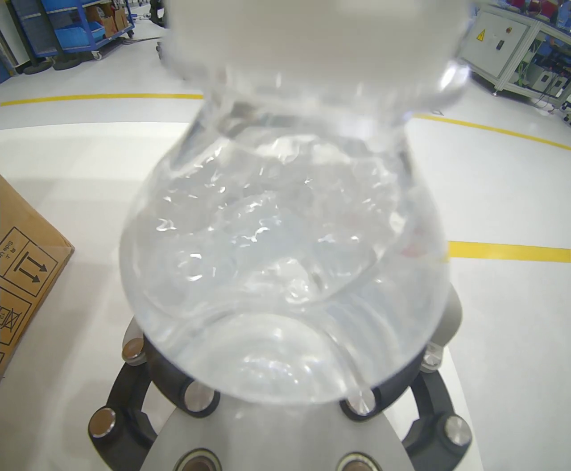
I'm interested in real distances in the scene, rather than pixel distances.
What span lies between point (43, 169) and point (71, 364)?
0.836 ft

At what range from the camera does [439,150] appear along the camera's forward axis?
1.39 metres

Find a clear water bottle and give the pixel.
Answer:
(286,250)

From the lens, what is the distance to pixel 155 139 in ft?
0.95

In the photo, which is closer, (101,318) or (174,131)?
(101,318)

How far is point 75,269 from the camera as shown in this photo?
0.18 metres

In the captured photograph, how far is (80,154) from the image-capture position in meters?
0.27

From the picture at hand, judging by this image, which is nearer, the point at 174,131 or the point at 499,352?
the point at 174,131

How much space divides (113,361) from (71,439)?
0.154ft

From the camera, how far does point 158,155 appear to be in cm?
27.1

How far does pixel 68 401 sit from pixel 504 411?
1063mm

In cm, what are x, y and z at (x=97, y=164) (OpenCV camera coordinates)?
(-22.5, -9.2, 25.6)

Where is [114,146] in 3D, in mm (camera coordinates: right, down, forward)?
(-220, -122, 276)

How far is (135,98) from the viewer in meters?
1.64

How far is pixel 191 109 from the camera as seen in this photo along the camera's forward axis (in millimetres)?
1536

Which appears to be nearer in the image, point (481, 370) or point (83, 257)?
point (83, 257)

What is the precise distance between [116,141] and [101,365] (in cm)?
28.3

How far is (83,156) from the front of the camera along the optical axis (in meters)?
0.26
